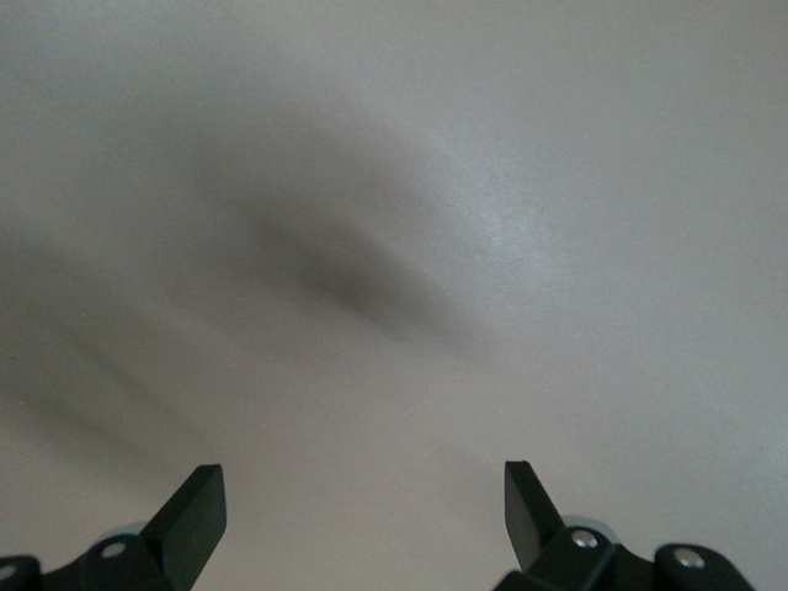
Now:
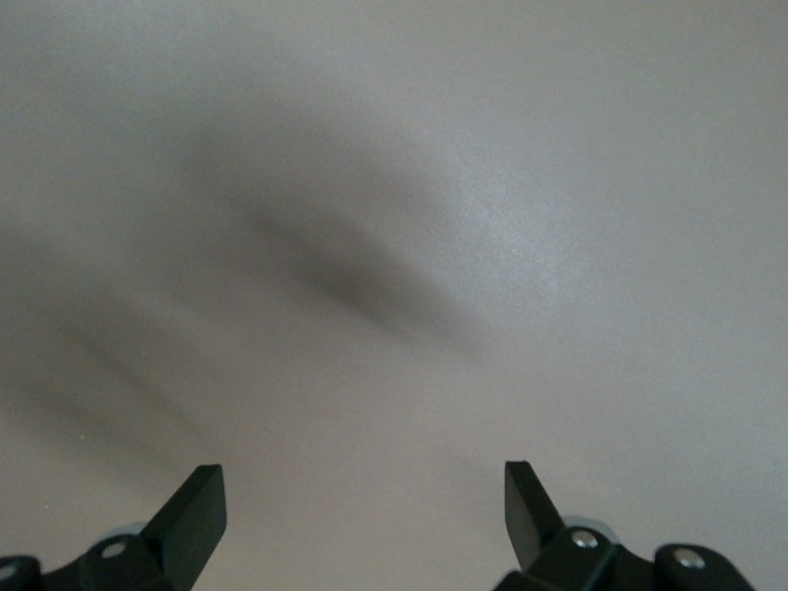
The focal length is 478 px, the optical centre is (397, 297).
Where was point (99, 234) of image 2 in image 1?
[29, 190]
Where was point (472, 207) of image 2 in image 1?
[412, 160]
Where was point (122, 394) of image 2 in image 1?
[60, 358]
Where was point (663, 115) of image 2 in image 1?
[603, 64]
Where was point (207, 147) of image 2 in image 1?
[139, 98]
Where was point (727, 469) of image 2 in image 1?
[676, 427]
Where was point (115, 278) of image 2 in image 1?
[48, 237]
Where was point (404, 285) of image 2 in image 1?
[345, 241]
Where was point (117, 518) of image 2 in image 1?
[60, 488]
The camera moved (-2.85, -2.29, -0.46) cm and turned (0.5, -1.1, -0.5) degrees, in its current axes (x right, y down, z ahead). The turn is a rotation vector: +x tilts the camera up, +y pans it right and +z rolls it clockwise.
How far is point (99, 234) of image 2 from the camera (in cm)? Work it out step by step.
Same point in image 1: (29, 190)
Lens distortion: small
Without the rotation = (29, 190) rotated by (-0.5, 1.1, 0.5) degrees = (45, 193)
Shift in x = 45 - 99 = -54 px
Pixels from centre = 45 - 397 = -352 px
Depth = (focal length * move right - pixels from centre * move ahead) / shift = (478 * (-2.85) - (-352) * (-0.46)) / (-54) = (-1362.3 - 161.92) / (-54) = -1524.22 / (-54) = 28.2 cm
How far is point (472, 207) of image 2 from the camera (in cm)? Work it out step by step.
Same point in image 1: (412, 160)
Lens distortion: small
Without the rotation = (412, 160) rotated by (-0.5, 1.1, 0.5) degrees = (422, 165)
Shift in x = 422 - 472 = -50 px
Pixels from centre = 422 - 397 = 25 px
Depth = (focal length * move right - pixels from centre * move ahead) / shift = (478 * (-2.85) - 25 * (-0.46)) / (-50) = (-1362.3 - (-11.5)) / (-50) = -1350.8 / (-50) = 27.0 cm
